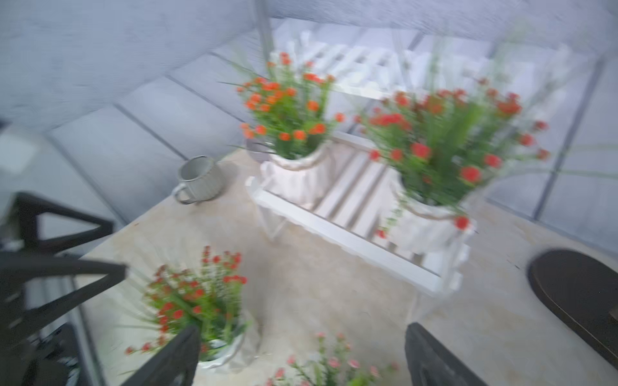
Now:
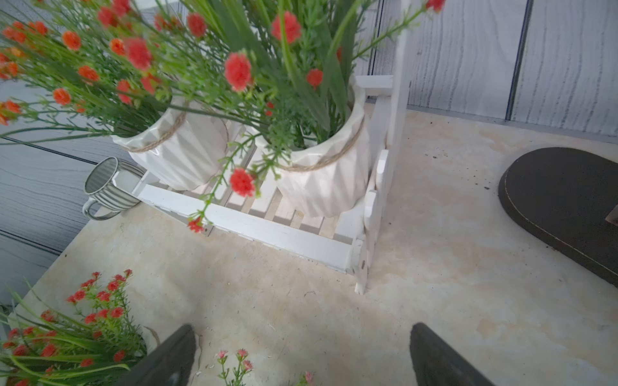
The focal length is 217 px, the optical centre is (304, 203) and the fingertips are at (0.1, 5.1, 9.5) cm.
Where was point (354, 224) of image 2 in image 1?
[437, 264]
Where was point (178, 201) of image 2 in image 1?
[292, 210]
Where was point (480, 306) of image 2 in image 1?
[508, 359]
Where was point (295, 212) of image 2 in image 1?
[390, 243]
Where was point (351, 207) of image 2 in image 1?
[436, 250]
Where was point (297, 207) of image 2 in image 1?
[394, 240]
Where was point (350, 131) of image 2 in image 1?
[467, 205]
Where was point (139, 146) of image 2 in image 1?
[293, 167]
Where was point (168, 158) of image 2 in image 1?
[304, 180]
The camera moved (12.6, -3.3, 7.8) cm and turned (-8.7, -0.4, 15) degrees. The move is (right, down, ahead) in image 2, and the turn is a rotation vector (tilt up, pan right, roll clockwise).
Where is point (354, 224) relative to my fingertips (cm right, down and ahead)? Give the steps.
Same point in image 1: (437, 264)
Lens distortion: small
Corrected for the turn = (437, 264) rotated by (8.7, 0.4, -15) degrees = (443, 194)
Disparity in x = 443 - 354 = 89 px
Pixels from centre = 443 - 304 = 139 px
Depth = (focal length * move right - pixels from centre * move ahead) / disparity = (217 * 12.6 - 139 * 7.8) / 89 = (2734.2 - 1084.2) / 89 = 1650 / 89 = 18.5 cm
Right of the camera = (x - centre x) * depth / focal length = (354 - 304) * 18.5 / 217 = 4.3 cm
Down from the camera = (y - centre y) * depth / focal length = (224 - 203) * 18.5 / 217 = 1.8 cm
From the fingertips = (right, down, depth) - fingertips = (4.3, 1.8, 18.5) - (0.1, 5.1, 9.5) = (4.2, -3.3, 9.0) cm
Would closing now pinch that exact spot? no
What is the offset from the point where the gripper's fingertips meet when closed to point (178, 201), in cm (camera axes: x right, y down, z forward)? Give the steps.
Same point in image 1: (292, 210)
Lens distortion: small
Corrected for the turn = (292, 210) rotated by (8.7, 0.4, -15) degrees = (291, 180)
Disparity in x = 291 - 178 = 113 px
Pixels from centre = 291 - 304 = -13 px
Depth = (focal length * move right - pixels from centre * move ahead) / disparity = (217 * 12.6 - (-13) * 7.8) / 113 = (2734.2 - (-101.4)) / 113 = 2835.6 / 113 = 25.1 cm
Right of the camera = (x - centre x) * depth / focal length = (178 - 304) * 25.1 / 217 = -14.6 cm
Down from the camera = (y - centre y) * depth / focal length = (201 - 203) * 25.1 / 217 = -0.2 cm
From the fingertips = (right, down, depth) - fingertips = (-14.6, -0.2, 25.1) - (0.1, 5.1, 9.5) = (-14.7, -5.3, 15.6) cm
Would closing now pinch that exact spot? no
